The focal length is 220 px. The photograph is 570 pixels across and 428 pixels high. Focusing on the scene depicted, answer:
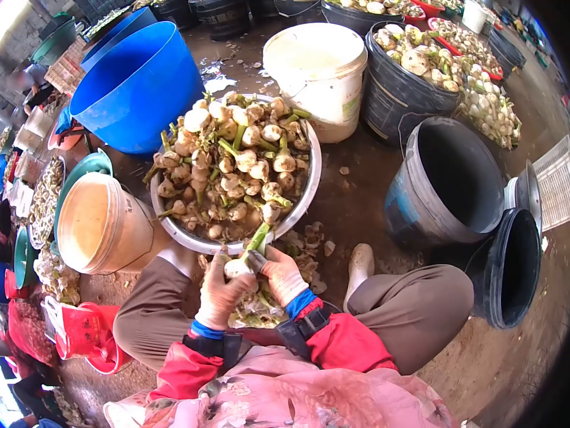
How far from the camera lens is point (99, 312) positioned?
457 mm

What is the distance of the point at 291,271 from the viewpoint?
37.9 centimetres

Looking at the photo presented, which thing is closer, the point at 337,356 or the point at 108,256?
the point at 337,356

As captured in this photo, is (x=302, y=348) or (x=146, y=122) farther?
(x=146, y=122)

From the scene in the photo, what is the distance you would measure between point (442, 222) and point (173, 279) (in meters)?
0.691

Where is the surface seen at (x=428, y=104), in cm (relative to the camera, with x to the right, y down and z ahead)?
(41.9, -30.1, 46.3)

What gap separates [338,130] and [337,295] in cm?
56.2

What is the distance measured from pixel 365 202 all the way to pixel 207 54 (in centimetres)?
153.1

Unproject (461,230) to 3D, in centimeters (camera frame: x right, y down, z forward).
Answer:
(38.0, 3.7, 35.3)

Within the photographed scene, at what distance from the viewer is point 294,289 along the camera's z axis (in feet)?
1.179

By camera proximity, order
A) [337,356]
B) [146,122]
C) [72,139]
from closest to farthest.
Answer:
[337,356] → [146,122] → [72,139]

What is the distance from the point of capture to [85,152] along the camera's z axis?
1.115 meters

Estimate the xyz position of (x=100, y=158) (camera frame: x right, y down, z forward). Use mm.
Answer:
(-901, -272, 767)

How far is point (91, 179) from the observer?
474mm

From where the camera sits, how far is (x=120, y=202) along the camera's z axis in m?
0.459

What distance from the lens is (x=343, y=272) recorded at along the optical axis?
27.52 inches

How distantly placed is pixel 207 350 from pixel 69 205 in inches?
26.17

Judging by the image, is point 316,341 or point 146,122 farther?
point 146,122

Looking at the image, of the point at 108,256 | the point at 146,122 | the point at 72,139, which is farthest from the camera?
the point at 72,139

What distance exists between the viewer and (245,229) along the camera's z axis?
1.977 ft

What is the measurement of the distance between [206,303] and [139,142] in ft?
2.435

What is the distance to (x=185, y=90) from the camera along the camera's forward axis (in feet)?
2.128

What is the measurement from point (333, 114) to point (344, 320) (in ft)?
1.921
